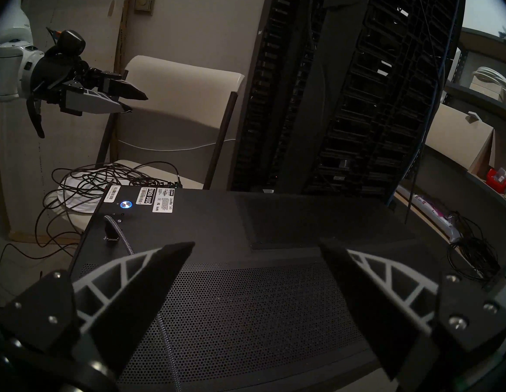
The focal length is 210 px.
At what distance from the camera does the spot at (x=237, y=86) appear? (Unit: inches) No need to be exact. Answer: I'd say 28 inches.
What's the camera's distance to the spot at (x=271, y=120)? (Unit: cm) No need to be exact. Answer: 105 centimeters.
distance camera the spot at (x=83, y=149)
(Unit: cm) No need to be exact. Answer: The spot at (x=83, y=149) sits about 84 centimeters away.
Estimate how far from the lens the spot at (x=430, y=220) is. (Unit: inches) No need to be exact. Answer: The depth is 43 inches.
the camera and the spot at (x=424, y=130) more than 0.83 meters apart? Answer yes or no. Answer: No
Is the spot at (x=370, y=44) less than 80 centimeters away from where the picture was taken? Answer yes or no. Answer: Yes
